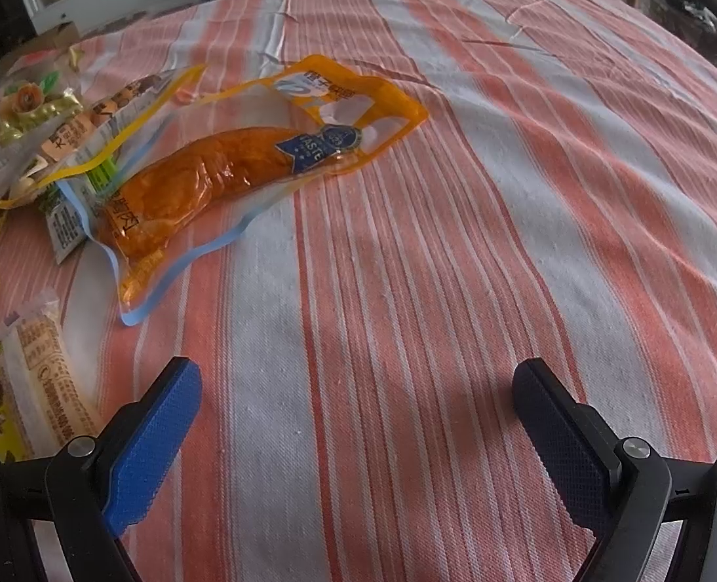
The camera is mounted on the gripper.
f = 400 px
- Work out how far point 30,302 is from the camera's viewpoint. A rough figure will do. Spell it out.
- fifteen centimetres
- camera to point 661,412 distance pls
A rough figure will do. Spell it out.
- ten centimetres
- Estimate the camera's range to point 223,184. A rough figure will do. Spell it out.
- sixteen centimetres
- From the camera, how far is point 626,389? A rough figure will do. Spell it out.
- eleven centimetres
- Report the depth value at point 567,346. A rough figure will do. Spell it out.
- twelve centimetres
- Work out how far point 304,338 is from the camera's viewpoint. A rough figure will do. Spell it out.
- thirteen centimetres
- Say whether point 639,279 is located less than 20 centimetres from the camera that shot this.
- yes
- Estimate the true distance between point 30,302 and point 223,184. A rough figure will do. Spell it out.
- eleven centimetres
